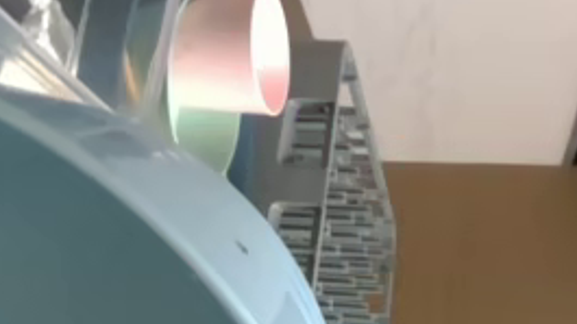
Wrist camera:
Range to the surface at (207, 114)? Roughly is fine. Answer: 19 inches
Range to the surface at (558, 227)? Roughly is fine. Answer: 45 inches
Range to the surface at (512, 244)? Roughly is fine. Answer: 45 inches
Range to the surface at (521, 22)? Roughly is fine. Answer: 33 inches
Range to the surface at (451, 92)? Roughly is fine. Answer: 39 inches
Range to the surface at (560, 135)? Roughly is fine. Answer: 42 inches
